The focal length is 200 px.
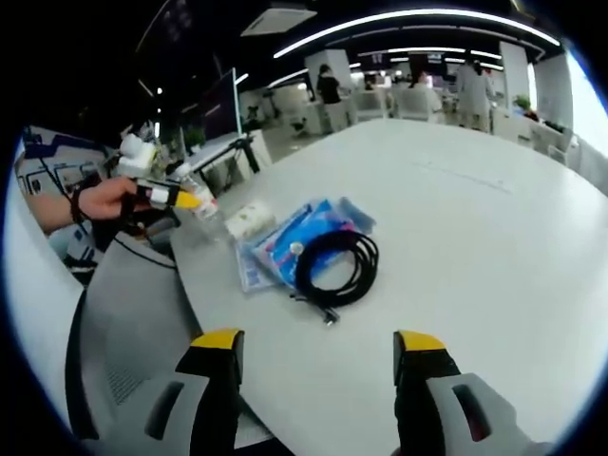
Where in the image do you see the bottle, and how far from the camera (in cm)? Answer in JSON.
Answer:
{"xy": [199, 204], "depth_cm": 32.8}

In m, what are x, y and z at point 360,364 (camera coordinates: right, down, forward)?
(0.046, 0.125, 0.165)

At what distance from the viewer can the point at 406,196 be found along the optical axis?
1.152 ft

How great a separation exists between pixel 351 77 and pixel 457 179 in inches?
153.43

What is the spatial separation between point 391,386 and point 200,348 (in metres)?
0.165

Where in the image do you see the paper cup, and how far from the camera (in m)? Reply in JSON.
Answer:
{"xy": [246, 221], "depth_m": 0.341}

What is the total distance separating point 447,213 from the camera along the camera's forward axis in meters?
0.288

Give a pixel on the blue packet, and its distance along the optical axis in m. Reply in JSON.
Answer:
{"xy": [285, 245], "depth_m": 0.280}

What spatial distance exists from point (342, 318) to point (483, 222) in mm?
279

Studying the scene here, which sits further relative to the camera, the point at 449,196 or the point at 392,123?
the point at 392,123

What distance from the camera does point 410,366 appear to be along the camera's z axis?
0.207 feet

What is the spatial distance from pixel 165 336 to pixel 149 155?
0.297 meters

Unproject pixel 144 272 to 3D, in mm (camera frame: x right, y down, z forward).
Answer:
(-313, 66, 272)

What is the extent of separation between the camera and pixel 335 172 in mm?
503

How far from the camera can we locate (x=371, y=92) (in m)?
2.095

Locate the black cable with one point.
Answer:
[335, 268]

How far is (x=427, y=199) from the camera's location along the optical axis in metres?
0.329

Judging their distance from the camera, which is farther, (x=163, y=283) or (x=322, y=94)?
(x=322, y=94)

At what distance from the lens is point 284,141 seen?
4.043 metres

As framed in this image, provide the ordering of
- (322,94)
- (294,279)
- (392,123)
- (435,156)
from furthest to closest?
(322,94) > (392,123) > (435,156) > (294,279)

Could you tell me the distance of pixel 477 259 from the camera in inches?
8.14
